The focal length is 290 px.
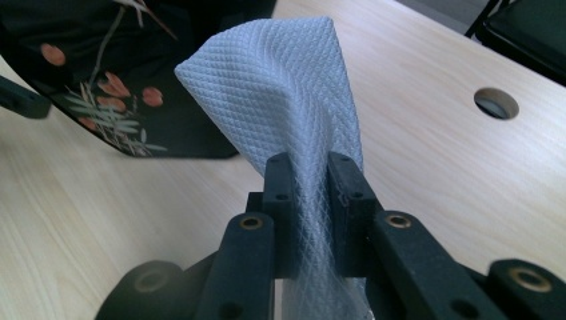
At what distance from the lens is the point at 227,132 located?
12.3 centimetres

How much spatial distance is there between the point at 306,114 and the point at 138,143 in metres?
0.22

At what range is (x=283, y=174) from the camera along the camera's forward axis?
0.09 meters

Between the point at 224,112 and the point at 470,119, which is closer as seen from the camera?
the point at 224,112

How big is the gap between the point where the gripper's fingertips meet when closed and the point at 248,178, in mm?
178

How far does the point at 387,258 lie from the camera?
0.06 meters

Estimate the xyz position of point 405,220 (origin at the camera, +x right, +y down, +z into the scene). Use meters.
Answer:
(0.030, 0.015, 0.071)

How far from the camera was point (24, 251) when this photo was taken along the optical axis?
0.25 m

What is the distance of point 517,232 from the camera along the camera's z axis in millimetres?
263

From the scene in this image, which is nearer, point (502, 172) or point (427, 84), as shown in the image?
point (502, 172)

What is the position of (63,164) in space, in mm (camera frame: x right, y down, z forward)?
(-219, 5, 288)

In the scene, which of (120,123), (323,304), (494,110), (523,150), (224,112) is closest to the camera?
(323,304)

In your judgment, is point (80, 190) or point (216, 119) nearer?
point (216, 119)

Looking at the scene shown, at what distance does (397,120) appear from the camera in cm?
32.3

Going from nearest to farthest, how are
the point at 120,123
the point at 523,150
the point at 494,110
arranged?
the point at 120,123 → the point at 523,150 → the point at 494,110

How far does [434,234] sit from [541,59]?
0.80 m

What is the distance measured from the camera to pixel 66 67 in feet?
0.69

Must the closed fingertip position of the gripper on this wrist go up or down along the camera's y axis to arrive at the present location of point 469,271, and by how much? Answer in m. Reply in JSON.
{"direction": "down", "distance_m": 0.019}

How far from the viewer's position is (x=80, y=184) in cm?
27.9

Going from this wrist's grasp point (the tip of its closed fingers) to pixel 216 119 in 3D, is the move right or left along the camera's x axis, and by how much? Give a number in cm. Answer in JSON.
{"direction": "left", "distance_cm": 3.7}

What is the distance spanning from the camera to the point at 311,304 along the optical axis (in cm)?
8.2

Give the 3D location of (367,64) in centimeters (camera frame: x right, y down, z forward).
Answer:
(10.8, -12.1, 36.7)

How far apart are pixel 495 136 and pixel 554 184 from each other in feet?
0.23

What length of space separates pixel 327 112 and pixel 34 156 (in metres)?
0.32

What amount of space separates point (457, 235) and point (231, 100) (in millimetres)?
246

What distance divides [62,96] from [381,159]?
292 mm

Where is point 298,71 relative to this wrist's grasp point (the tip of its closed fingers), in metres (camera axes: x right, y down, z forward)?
(-0.002, -0.044, 0.011)
